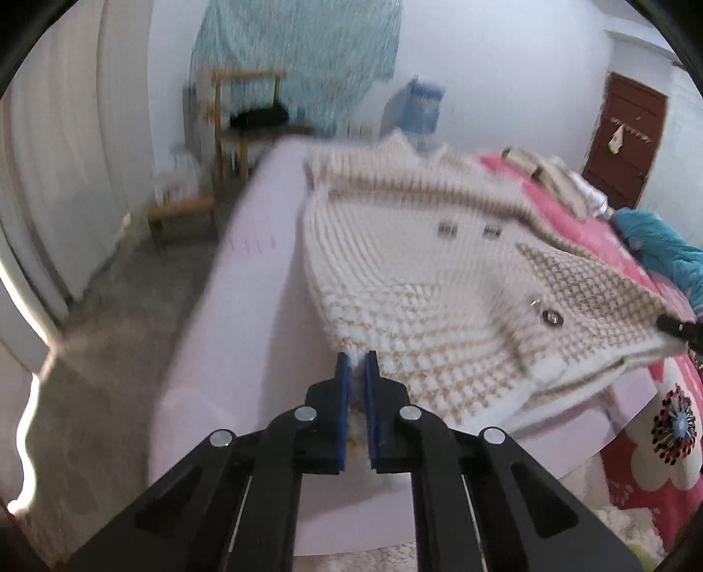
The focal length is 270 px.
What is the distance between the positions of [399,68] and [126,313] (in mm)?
2019

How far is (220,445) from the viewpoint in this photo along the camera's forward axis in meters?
0.064

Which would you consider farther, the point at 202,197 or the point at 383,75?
the point at 383,75

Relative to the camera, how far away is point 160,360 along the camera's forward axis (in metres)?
0.636

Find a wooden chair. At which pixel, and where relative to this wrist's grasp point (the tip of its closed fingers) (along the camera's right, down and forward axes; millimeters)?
(246, 128), offset (-468, -789, 859)

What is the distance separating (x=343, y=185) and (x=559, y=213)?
20.23 inches

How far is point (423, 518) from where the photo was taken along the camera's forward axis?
4.4 centimetres

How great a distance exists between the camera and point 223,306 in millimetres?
221

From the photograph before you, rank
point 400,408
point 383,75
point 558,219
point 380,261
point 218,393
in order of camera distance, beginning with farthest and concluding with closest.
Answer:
1. point 383,75
2. point 558,219
3. point 380,261
4. point 218,393
5. point 400,408

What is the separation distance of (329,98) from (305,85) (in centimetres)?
19.1

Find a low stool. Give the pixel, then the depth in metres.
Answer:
[180, 211], 0.888 metres

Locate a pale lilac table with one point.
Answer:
(246, 308)

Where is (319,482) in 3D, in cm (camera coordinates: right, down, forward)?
(-1.9, 11.4, 13.5)

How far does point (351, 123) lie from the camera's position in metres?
1.588

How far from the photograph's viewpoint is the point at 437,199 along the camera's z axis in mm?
383

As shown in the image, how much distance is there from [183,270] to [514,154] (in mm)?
1229

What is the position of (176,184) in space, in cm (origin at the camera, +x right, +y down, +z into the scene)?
(-91.0, -58.2, 111.8)

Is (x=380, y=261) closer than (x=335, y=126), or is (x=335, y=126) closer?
(x=380, y=261)

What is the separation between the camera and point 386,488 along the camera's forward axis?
5.36 inches

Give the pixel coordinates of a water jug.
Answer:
(418, 110)

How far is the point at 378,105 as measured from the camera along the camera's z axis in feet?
4.950

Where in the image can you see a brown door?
[624,145]
